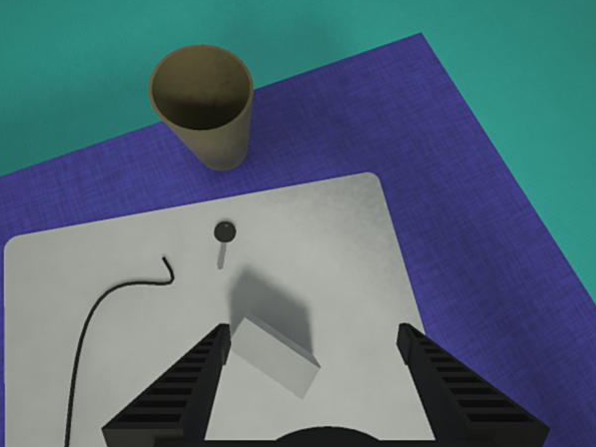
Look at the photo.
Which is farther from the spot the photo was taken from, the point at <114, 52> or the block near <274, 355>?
the point at <114, 52>

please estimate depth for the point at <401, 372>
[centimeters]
approx. 31.4 cm

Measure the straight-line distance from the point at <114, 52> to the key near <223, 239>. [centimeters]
approx. 137.4 cm

